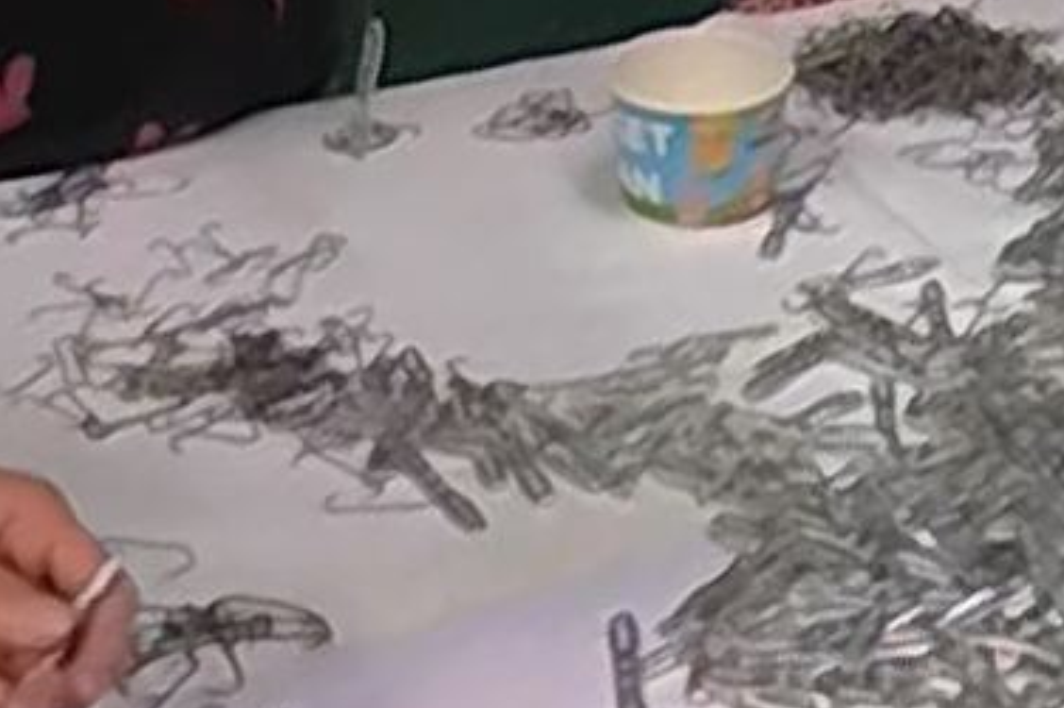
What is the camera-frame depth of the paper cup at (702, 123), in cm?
102.9
